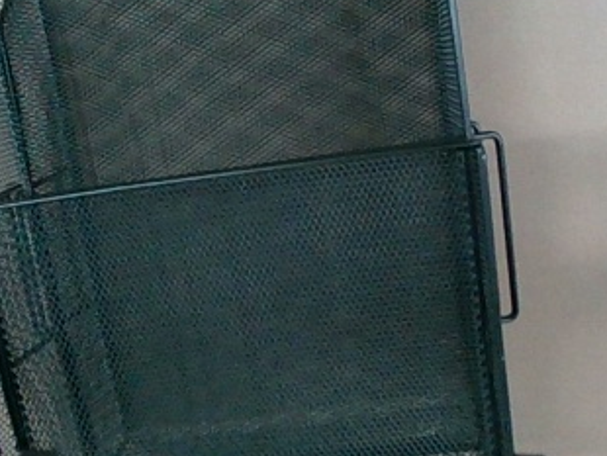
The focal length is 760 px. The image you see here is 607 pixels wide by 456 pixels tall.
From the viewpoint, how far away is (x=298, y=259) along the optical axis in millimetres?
483

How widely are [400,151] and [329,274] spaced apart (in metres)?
0.160

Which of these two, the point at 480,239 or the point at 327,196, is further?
the point at 327,196

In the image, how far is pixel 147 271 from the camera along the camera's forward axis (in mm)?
492

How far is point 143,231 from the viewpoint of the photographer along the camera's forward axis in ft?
1.599

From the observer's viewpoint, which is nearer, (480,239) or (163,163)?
(480,239)

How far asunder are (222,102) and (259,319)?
0.141 m

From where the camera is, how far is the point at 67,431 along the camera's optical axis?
0.448m

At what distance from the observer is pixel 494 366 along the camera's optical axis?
0.369m

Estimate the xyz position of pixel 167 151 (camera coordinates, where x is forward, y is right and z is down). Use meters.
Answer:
(0.484, -0.086, -0.049)

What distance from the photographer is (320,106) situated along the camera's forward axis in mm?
470

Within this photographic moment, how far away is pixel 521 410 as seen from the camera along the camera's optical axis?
50.5 cm

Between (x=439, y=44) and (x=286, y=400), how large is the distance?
0.817 ft

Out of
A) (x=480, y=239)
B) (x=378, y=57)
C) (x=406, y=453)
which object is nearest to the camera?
(x=480, y=239)

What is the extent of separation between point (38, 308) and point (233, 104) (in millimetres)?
166

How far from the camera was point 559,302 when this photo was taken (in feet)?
1.595

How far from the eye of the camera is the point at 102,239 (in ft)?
1.606

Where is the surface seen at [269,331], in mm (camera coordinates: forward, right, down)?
(496, -22, 67)

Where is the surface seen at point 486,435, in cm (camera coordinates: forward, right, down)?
(46.4, 11.3, 12.7)

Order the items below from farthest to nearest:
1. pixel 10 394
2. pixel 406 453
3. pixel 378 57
pixel 406 453, pixel 378 57, pixel 10 394

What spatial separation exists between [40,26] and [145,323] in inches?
7.77

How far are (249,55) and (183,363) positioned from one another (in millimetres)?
204

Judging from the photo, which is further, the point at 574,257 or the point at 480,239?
the point at 574,257
